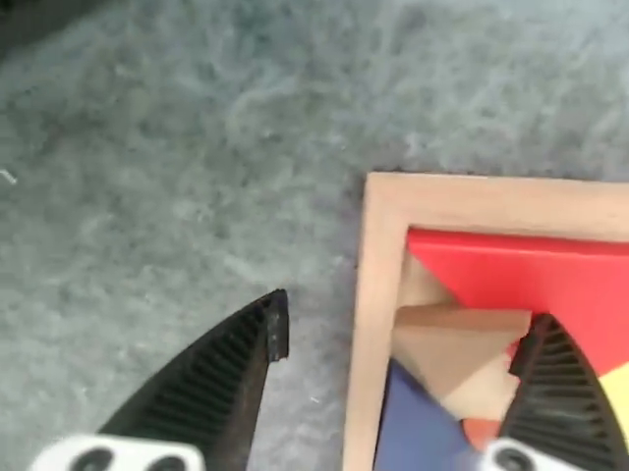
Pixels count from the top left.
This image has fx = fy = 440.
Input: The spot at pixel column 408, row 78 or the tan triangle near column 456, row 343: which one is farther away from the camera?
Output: That's the tan triangle near column 456, row 343.
